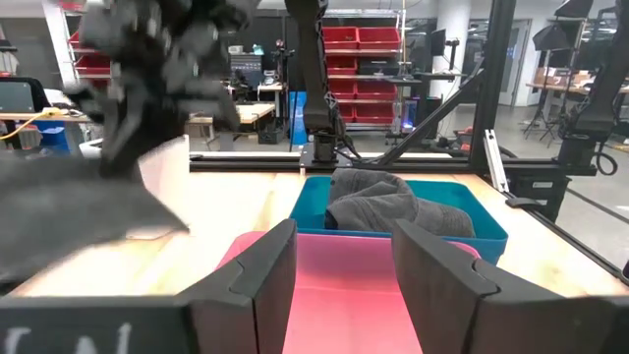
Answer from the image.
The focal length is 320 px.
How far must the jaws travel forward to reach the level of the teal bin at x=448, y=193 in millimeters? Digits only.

375

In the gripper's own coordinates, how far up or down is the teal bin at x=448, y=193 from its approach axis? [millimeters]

down: 137

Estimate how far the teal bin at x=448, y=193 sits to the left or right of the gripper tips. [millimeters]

right: 199

